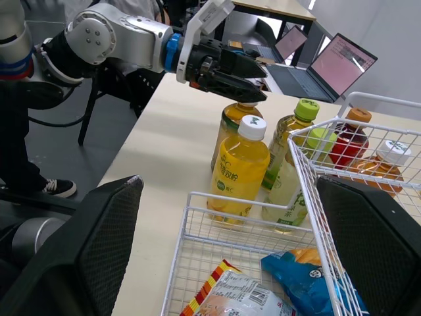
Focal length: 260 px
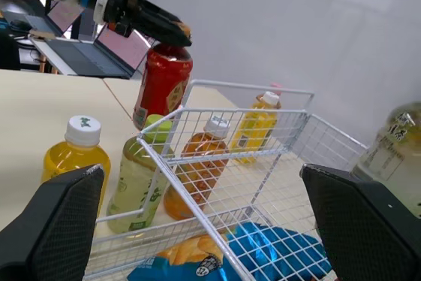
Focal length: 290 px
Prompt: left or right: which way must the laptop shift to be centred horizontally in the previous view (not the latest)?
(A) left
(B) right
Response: (A)

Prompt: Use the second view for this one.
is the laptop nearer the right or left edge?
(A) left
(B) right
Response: (A)

